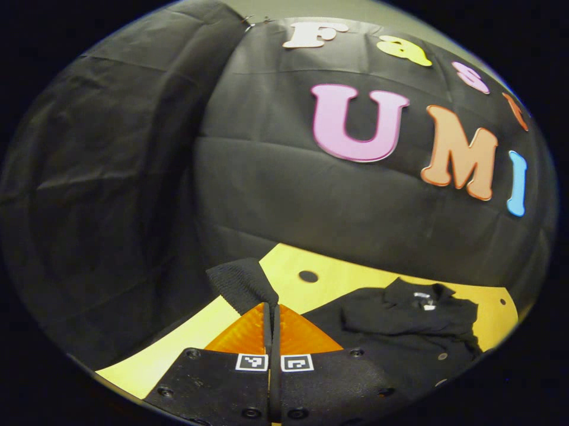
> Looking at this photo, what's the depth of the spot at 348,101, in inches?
18.4 inches
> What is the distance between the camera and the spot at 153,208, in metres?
0.477 metres
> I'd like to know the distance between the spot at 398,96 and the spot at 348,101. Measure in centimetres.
17.8 centimetres
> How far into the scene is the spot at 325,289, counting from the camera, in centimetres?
35.9 centimetres
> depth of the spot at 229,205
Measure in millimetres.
631 millimetres
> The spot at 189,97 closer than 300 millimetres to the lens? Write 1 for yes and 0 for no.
0
